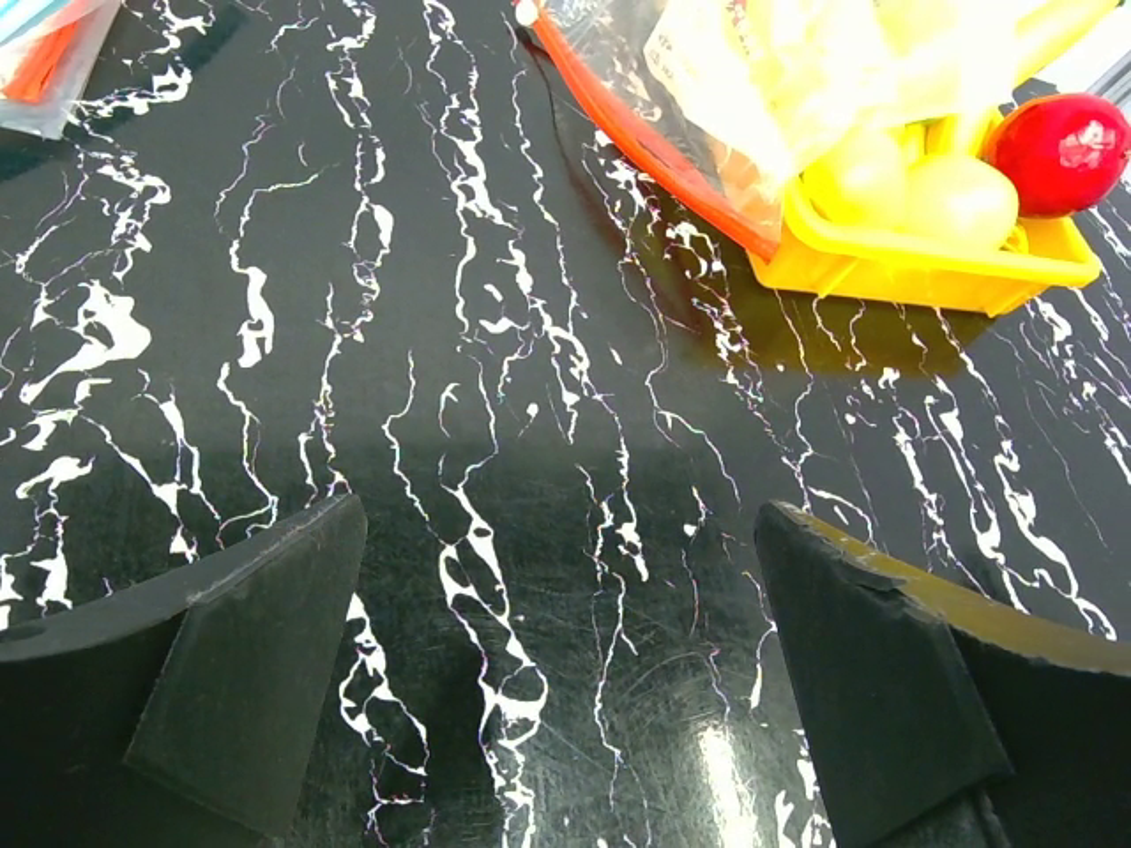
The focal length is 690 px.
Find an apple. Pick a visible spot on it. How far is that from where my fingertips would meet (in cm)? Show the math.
Where the fingertips would meet: at (559, 520), depth ≈ 14.9 cm
Apple: at (1062, 149), depth ≈ 41.2 cm
Forward = object depth − fingertip depth = 41.2 − 14.9 = 26.3 cm
Right of the fingertips ≈ 30.1 cm
Down from the fingertips ≈ -19.0 cm
Distance = √(forward² + right² + down²) = √(26.3² + 30.1² + (-19.0)²) = 44.3 cm
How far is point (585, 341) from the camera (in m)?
0.349
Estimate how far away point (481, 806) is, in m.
0.233
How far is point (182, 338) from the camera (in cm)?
27.7
